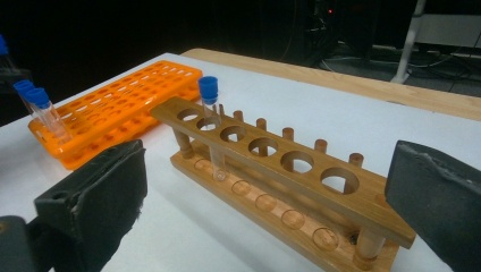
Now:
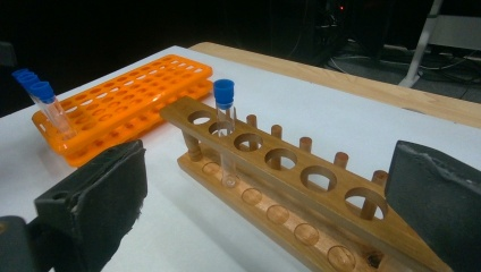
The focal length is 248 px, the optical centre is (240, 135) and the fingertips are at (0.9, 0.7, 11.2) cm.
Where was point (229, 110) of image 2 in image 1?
[215, 106]
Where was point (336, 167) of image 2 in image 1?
[315, 152]
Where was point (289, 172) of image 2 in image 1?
[271, 158]
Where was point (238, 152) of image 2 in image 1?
[224, 143]
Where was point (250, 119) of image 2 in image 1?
[236, 114]
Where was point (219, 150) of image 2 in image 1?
[207, 143]
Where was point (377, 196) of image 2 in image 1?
[350, 174]
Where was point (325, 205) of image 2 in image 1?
[302, 184]
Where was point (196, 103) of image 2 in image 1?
[185, 102]
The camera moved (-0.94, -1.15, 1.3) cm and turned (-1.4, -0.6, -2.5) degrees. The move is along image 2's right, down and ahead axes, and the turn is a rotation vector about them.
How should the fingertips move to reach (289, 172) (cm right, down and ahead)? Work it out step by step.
Same point in image 1: (271, 158)
Lens distortion: small
With the camera's turn undone = (271, 158) rotated by (1.4, 0.6, 2.5) degrees = (273, 153)
Parallax in y = 153 - 172 = -19 px
Pixels from centre = 153 - 135 = 18 px
Depth = (focal length * move down - pixels from centre * move ahead) / parallax = (248 * (-1.15) - 18 * 1.3) / (-19) = (-285.2 - 23.4) / (-19) = -308.6 / (-19) = 16.2 cm
Right of the camera = (x - centre x) * depth / focal length = (289 - 240) * 16.2 / 248 = 3.2 cm
Down from the camera = (y - centre y) * depth / focal length = (172 - 135) * 16.2 / 248 = 2.4 cm
From the fingertips = (right, down, depth) - fingertips = (3.2, 2.4, 16.2) - (0.9, 0.7, 11.2) = (2.3, 1.7, 5.0) cm
Would the fingertips close on that exact spot? no
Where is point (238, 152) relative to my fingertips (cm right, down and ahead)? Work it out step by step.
Same point in image 1: (224, 143)
Lens distortion: small
With the camera's turn undone = (224, 143) rotated by (1.4, 0.6, 2.5) degrees = (226, 136)
Parallax in y = 136 - 152 = -16 px
Pixels from centre = 136 - 135 = 1 px
Depth = (focal length * move down - pixels from centre * move ahead) / parallax = (248 * (-1.15) - 1 * 1.3) / (-16) = (-285.2 - 1.3) / (-16) = -286.5 / (-16) = 17.9 cm
Right of the camera = (x - centre x) * depth / focal length = (238 - 240) * 17.9 / 248 = -0.1 cm
Down from the camera = (y - centre y) * depth / focal length = (152 - 135) * 17.9 / 248 = 1.2 cm
From the fingertips = (right, down, depth) - fingertips = (-0.1, 1.2, 17.9) - (0.9, 0.7, 11.2) = (-1.0, 0.5, 6.7) cm
Would the fingertips close on that exact spot? no
